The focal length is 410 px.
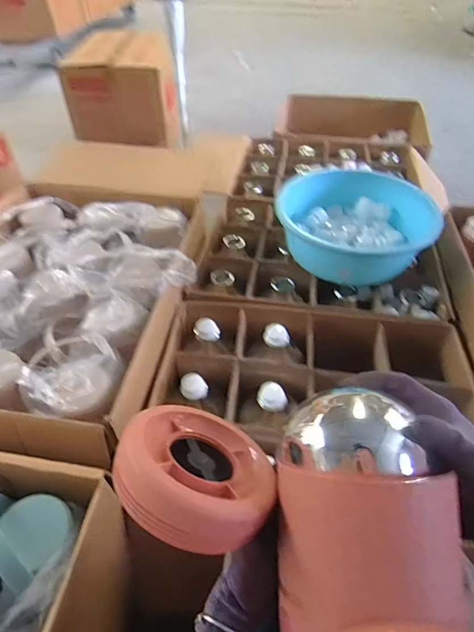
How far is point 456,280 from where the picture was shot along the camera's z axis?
927 millimetres

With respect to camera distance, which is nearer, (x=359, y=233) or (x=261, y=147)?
(x=359, y=233)

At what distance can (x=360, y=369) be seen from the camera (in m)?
0.923

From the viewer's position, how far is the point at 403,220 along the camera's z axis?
3.391 ft

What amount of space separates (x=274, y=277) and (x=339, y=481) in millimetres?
726

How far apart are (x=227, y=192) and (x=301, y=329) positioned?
55.8 centimetres

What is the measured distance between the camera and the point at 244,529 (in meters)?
0.341

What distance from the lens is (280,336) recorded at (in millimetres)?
856

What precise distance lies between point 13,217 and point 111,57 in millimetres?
1395

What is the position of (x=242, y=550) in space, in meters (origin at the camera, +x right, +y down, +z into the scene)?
(0.005, 0.216, 0.381)

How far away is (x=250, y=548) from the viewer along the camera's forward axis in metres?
0.380

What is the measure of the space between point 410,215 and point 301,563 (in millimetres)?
898

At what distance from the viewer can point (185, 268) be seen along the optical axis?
0.901m

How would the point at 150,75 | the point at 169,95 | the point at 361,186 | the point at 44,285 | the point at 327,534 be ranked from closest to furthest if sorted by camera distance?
1. the point at 327,534
2. the point at 44,285
3. the point at 361,186
4. the point at 150,75
5. the point at 169,95

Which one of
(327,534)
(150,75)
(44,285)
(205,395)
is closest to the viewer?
(327,534)

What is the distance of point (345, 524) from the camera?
31.3 centimetres

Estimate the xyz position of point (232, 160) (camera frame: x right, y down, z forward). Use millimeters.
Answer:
(-13, -486, 1295)

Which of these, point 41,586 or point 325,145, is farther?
point 325,145

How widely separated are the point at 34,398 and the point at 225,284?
1.612 feet

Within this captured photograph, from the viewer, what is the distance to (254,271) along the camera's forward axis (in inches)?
39.70

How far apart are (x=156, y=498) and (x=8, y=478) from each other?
39.9 centimetres

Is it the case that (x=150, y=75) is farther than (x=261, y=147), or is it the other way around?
(x=150, y=75)

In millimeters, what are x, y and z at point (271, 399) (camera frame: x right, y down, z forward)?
(64, 153, 754)
